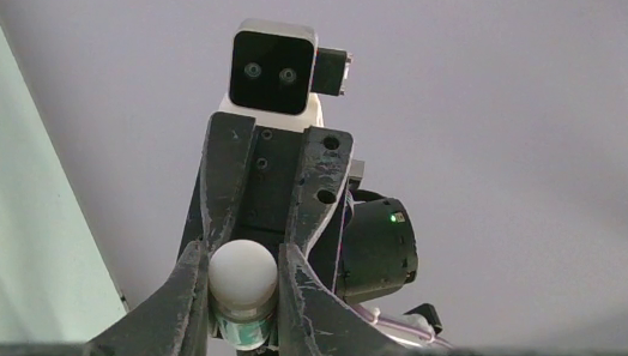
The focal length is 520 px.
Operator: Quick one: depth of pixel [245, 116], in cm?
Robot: 24.1
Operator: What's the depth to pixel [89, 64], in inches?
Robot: 33.6
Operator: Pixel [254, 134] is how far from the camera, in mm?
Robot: 240
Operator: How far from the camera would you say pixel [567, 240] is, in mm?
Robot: 827
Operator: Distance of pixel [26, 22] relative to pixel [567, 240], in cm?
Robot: 95.9
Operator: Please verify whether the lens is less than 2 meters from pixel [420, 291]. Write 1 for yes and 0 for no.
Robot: 1
